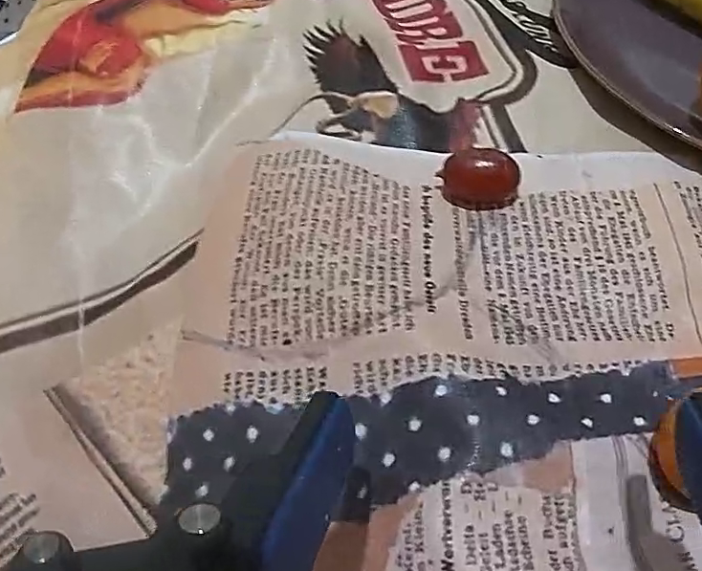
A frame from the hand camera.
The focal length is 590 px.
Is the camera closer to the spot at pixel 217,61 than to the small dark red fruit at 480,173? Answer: Nope.
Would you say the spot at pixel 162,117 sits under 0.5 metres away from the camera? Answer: Yep.
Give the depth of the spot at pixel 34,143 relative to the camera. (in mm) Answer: 244
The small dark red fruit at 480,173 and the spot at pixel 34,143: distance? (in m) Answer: 0.205
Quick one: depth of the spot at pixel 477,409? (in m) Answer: 0.153
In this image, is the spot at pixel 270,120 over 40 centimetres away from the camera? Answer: Nope.
